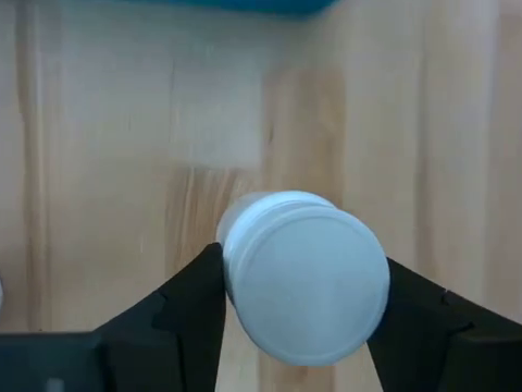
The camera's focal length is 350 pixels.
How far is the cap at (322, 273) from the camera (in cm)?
8.0
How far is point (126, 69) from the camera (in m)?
0.15
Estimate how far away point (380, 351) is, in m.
0.09
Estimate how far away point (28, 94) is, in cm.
14.6
